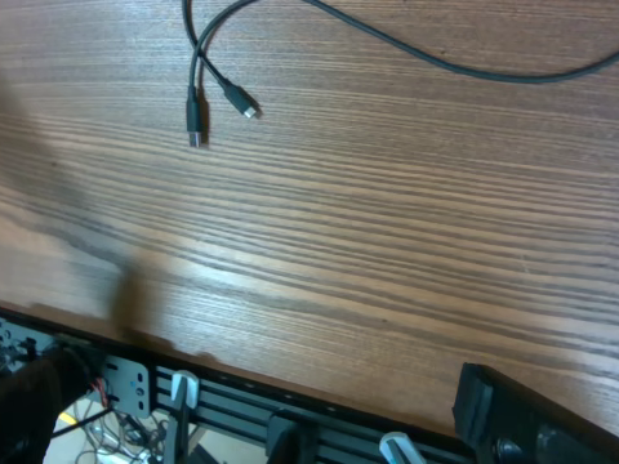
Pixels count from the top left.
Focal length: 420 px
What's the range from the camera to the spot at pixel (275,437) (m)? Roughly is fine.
0.38 metres
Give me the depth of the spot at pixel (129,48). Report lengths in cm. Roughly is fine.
34 centimetres
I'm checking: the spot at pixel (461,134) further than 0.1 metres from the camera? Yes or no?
yes
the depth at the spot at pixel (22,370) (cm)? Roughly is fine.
8 centimetres
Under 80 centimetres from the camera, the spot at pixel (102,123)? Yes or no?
yes
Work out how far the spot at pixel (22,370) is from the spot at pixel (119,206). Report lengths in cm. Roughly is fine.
34 centimetres
